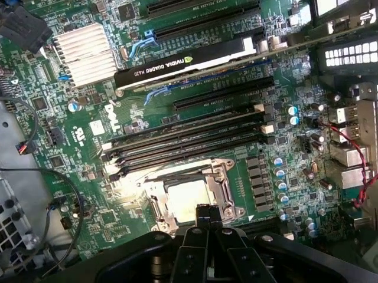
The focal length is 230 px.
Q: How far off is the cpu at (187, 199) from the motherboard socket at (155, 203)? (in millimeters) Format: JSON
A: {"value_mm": 35}
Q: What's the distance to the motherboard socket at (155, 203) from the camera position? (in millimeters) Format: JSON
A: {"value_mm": 240}
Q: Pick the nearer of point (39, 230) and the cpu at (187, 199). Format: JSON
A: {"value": "cpu at (187, 199)"}
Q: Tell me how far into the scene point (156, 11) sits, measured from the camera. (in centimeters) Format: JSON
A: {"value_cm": 18.7}
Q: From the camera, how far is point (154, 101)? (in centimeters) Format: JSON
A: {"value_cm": 21.8}
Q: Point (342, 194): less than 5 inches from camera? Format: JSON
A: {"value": false}
